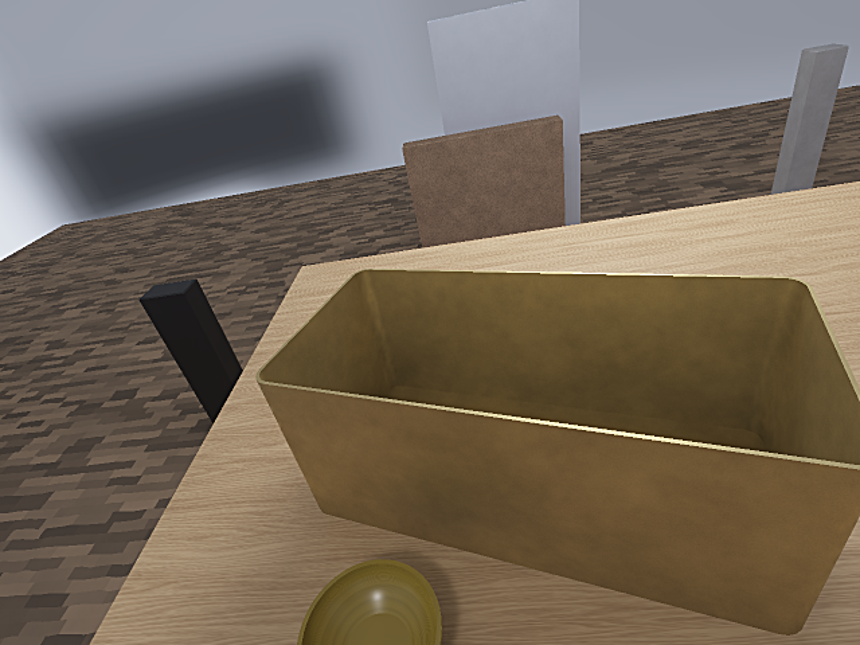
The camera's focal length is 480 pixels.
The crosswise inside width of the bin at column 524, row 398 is 18 cm.
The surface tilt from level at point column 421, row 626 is 33°.
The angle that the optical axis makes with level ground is 33°.
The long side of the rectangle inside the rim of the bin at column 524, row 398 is 39 cm.
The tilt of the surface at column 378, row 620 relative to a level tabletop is 2°.
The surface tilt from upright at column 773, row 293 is 0°.
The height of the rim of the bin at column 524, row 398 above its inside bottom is 17 cm.
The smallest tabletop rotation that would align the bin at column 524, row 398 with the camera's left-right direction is 21°.
